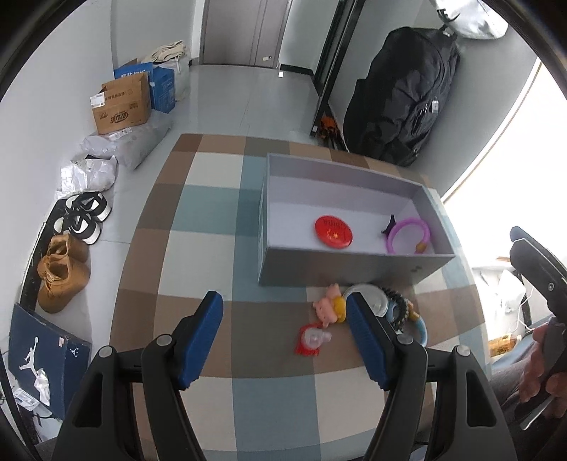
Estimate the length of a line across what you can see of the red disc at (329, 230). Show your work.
Actual size ≈ 4.4 cm
Edge pixels: (314, 223), (352, 241)
Apparent size = sqrt((352 - 314)^2 + (241 - 223)^2) = 42 px
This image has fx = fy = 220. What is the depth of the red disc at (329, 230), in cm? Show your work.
Distance from the camera = focal length * actual size / apparent size = 220 * 4.4 / 42 = 23.0 cm
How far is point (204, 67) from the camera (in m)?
1.584
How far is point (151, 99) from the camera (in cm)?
80.1
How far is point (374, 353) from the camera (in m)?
0.071
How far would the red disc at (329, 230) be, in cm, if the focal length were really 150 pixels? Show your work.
Distance from the camera = focal length * actual size / apparent size = 150 * 4.4 / 42 = 15.7 cm
